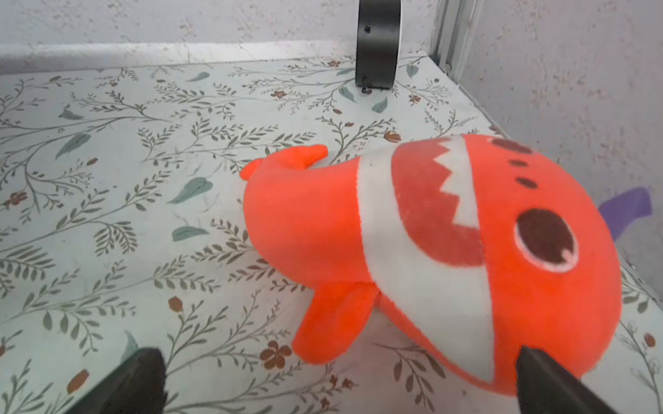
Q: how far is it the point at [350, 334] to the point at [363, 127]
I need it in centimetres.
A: 21.2 cm
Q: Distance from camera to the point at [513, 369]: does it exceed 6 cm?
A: yep
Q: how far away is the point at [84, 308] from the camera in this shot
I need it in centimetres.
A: 21.3 cm
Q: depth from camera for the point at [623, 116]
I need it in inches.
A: 11.3 in
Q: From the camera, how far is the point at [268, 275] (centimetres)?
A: 23.1 cm
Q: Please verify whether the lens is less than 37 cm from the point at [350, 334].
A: yep
